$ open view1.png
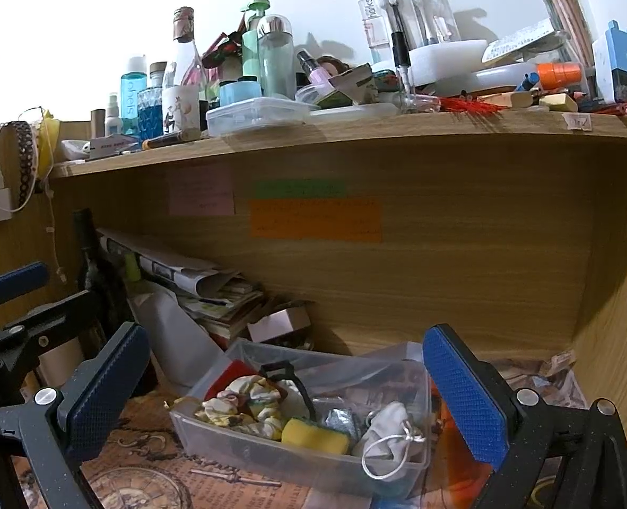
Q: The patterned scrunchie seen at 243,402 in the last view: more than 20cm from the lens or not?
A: yes
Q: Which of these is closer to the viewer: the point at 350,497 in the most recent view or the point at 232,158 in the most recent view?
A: Closer: the point at 350,497 in the most recent view
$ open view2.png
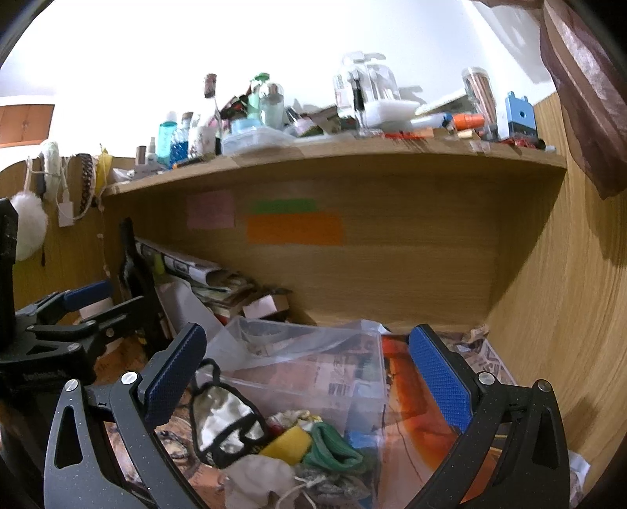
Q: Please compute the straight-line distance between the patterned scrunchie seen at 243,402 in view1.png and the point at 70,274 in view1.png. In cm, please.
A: approx 36.7cm
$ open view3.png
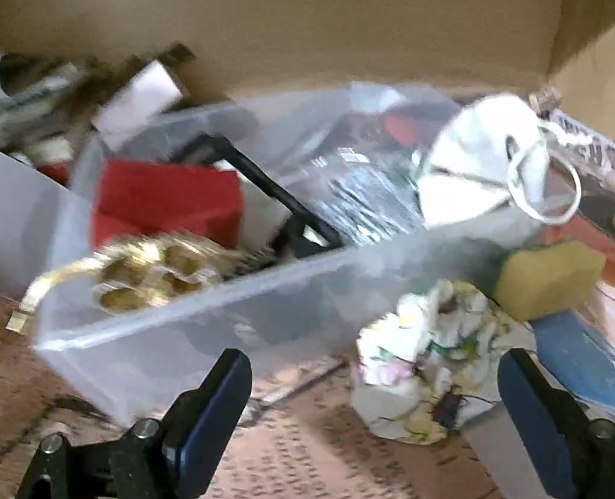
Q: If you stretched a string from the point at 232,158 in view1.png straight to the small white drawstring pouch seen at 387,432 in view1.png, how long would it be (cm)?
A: Looks like 43.7cm.
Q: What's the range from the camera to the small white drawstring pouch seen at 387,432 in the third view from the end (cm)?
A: Depth: 23.6cm.
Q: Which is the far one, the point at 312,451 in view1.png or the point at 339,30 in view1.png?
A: Farther: the point at 339,30 in view1.png
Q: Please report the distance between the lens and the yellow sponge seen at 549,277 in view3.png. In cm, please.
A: I'd estimate 15.0cm.
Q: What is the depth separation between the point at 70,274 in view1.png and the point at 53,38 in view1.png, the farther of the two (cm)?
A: That's about 16.5cm.
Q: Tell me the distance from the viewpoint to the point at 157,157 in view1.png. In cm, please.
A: 27.9cm or so.
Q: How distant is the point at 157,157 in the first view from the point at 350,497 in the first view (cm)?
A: 38.5cm
